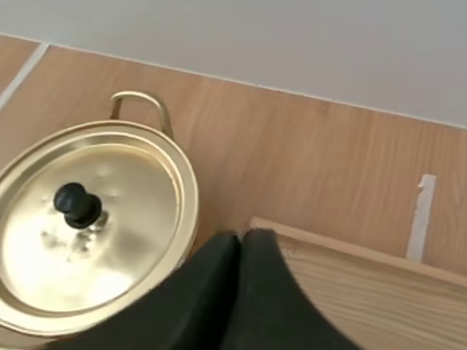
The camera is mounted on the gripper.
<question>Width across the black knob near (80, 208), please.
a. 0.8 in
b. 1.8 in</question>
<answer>a</answer>
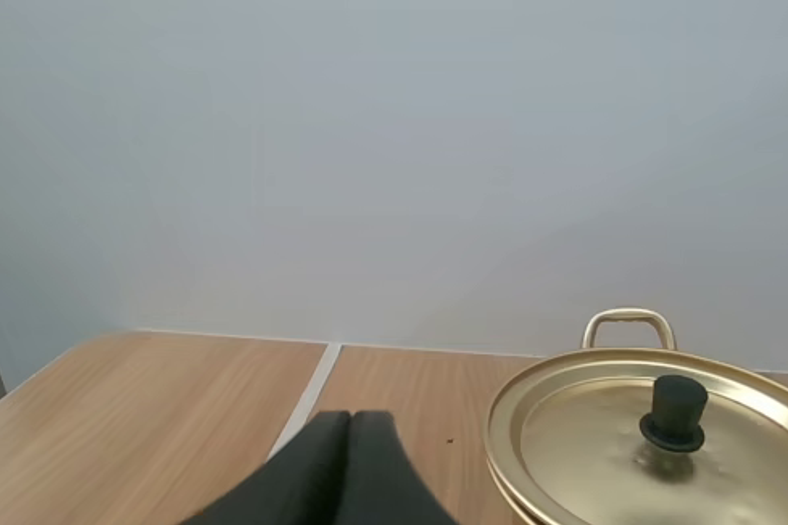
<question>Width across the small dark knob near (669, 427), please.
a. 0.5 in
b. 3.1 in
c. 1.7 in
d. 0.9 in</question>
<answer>d</answer>
